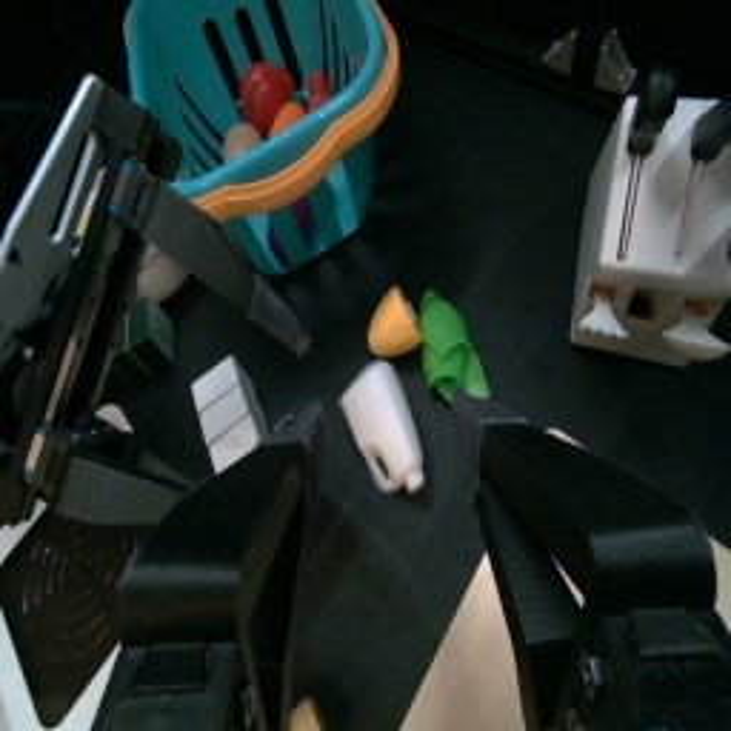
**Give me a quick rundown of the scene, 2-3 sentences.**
A dark tabletop is set up with toy kitchen items: a teal basket with an orange rim holding play food, a white block with dark-handled utensils, and a small white toy jug near the middle. A yellow and green toy corn piece lies near the jug, along with a white segmented block. A second robot gripper reaches in from the left, and the camera's own black gripper fingers are in the foreground.

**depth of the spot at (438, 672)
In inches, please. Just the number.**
7.7

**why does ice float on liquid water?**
Ice is less dense than liquid water because its molecules spread into an open crystal structure when it freezes.

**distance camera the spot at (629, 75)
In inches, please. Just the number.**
14.7

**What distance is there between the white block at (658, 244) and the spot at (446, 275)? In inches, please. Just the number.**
6.4

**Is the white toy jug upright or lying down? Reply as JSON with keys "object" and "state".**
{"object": "white toy jug", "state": "lying down"}

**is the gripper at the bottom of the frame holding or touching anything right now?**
No, its fingers are open and it isn't holding anything.

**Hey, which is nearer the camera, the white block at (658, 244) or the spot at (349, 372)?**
white block at (658, 244)

